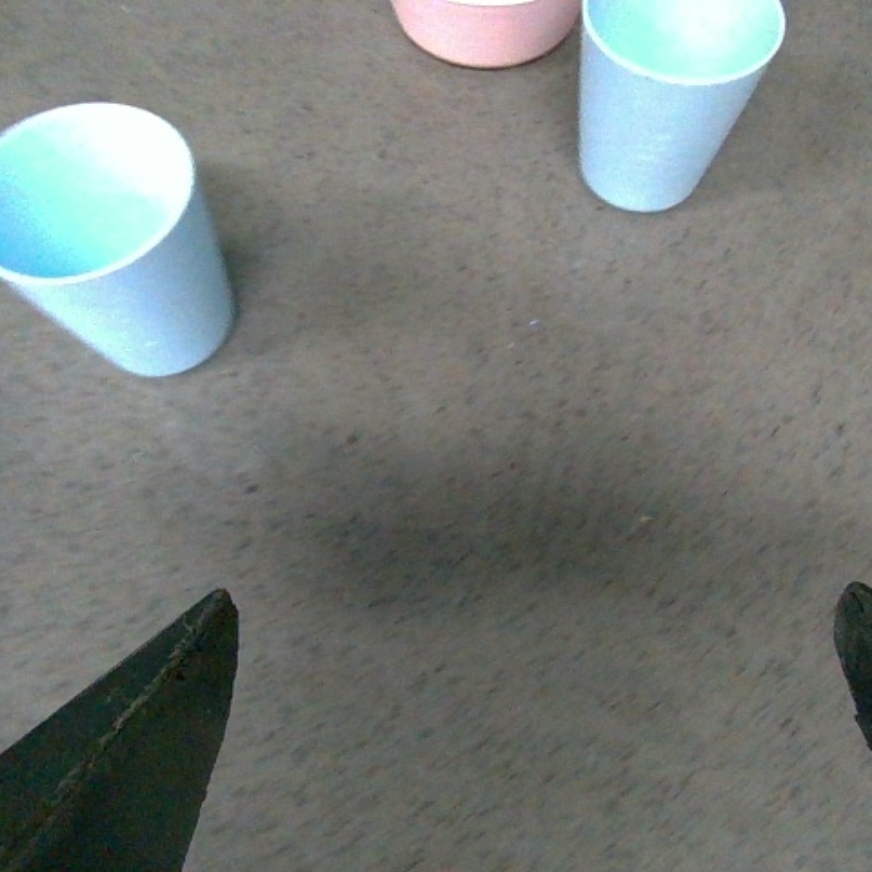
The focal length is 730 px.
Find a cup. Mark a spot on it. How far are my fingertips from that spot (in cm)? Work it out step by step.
Where the fingertips would meet: pixel (531, 607), depth: about 10.0 cm
Cup: pixel (80, 208), depth: about 26.9 cm
Forward = object depth - fingertip depth = 26.9 - 10.0 = 16.9 cm
Right of the fingertips: about -15.5 cm
Down from the fingertips: about -11.1 cm
Total distance = sqrt(forward^2 + right^2 + down^2) = sqrt(16.9^2 + (-15.5)^2 + (-11.1)^2) = 25.5 cm
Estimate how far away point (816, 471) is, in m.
0.280
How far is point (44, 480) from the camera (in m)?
0.273
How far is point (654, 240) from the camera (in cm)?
32.4
